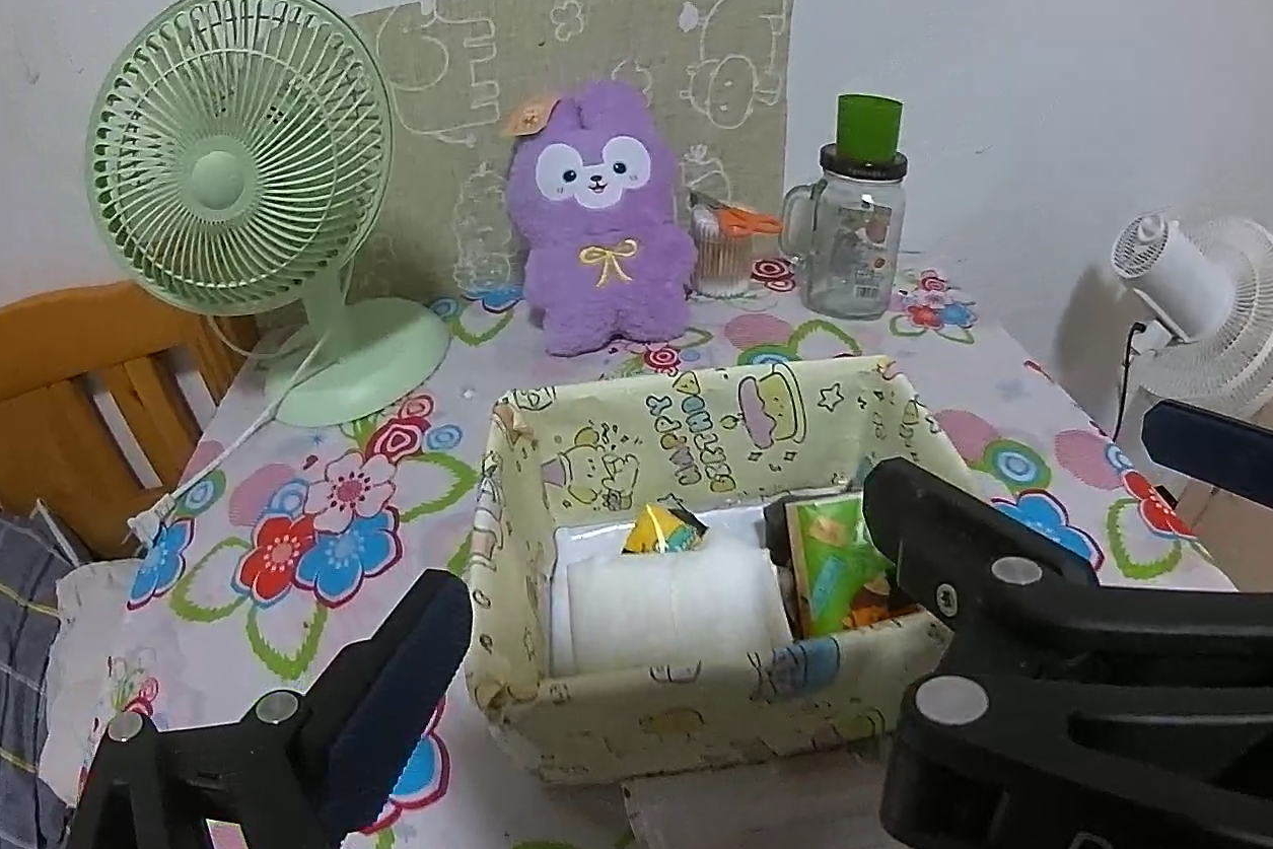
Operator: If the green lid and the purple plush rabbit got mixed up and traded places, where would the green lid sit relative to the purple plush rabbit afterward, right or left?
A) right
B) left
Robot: B
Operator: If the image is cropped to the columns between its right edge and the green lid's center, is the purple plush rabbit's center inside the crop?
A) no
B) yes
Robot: A
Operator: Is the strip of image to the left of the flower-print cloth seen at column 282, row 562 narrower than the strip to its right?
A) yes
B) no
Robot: A
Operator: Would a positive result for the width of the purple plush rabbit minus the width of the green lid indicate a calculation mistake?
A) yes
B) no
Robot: B
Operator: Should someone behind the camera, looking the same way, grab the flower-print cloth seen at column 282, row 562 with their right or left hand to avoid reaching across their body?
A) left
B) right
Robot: A
